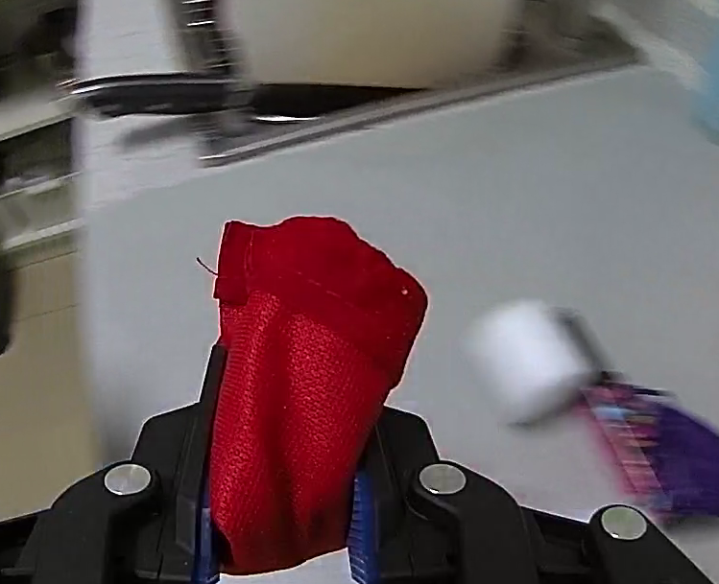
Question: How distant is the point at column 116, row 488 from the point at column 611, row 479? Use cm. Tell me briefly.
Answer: Looks like 25.7 cm.

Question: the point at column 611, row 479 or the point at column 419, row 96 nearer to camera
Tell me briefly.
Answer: The point at column 611, row 479, I think.

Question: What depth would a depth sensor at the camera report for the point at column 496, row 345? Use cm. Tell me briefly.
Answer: Its depth is about 27.4 cm.

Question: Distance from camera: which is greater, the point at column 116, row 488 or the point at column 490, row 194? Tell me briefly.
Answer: I'd go with the point at column 490, row 194.

